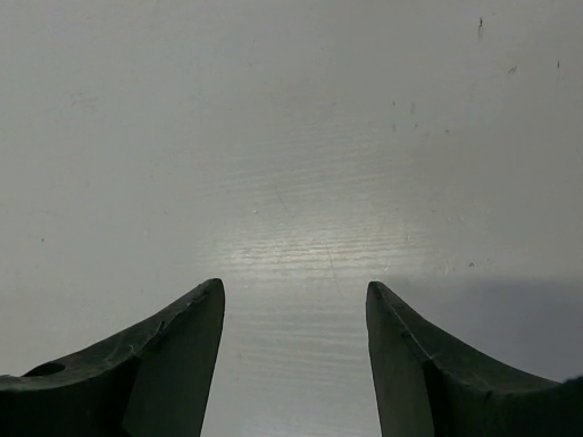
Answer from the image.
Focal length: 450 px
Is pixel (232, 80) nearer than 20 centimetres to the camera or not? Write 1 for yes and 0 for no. 0
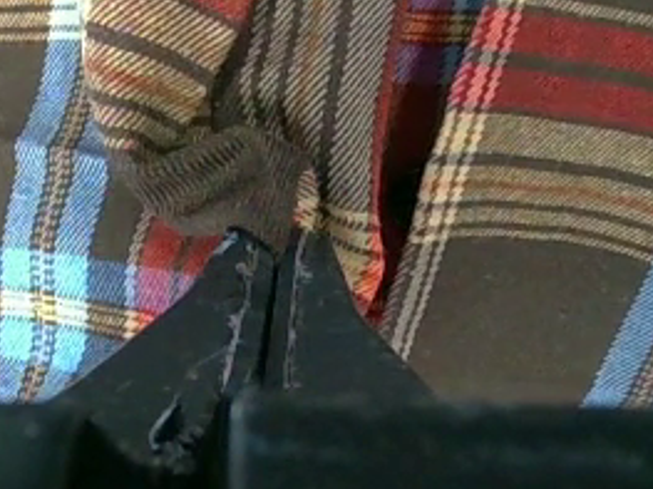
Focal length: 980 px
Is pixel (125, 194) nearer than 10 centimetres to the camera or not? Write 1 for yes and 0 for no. 0
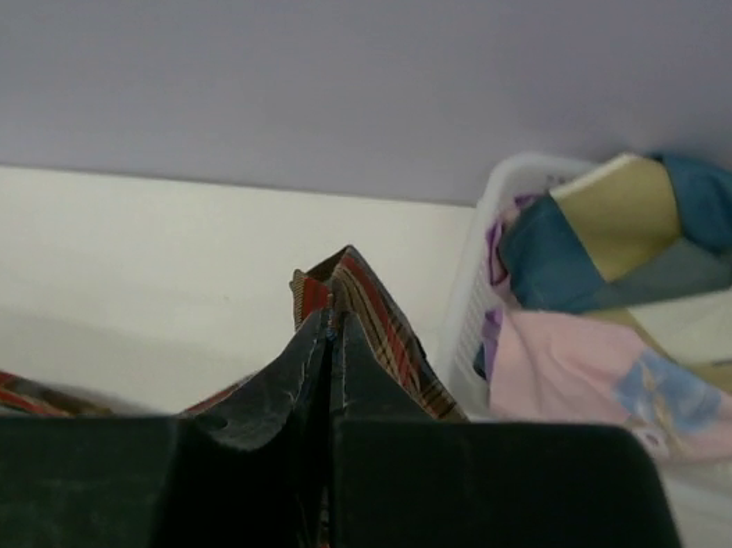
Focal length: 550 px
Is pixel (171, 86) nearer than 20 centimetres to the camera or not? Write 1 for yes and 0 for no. 0
